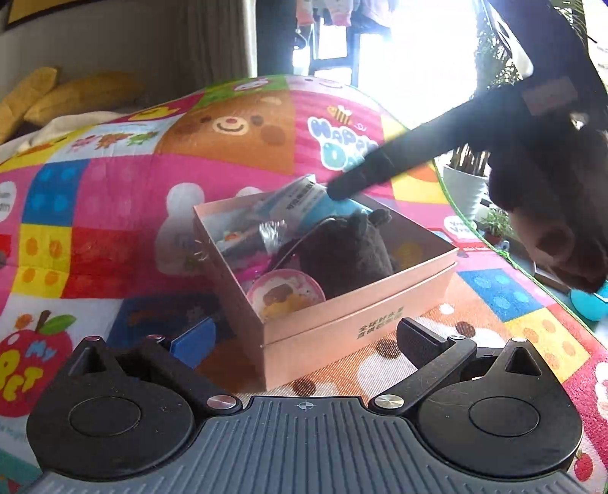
camera to the point at (393,36) distance pls
Report lengths in cm. Number only.
Answer: 149.8
From the camera, how far is the point at (262,159)? Report lengths in cm. Number only.
Answer: 36.3
I'd like the distance from the camera to the point at (262,383). Report lengths in cm. Number only.
Answer: 18.4
Give me the depth of the point at (314,375). Report lengths in cm. Number only.
Answer: 19.4
Which one is closer up, the point at (527,328) or the point at (335,144)?
Answer: point at (527,328)
How far are the point at (314,375) and the point at (355,132) from each other? Report lengths in cm. Number only.
Answer: 40.5
camera to the point at (355,132) distance pls
Report lengths in cm. Number only.
Answer: 45.9
how far is the point at (262,159) from the point at (393,36) in real life
Report lengths in cm. Number only.
Answer: 189.3
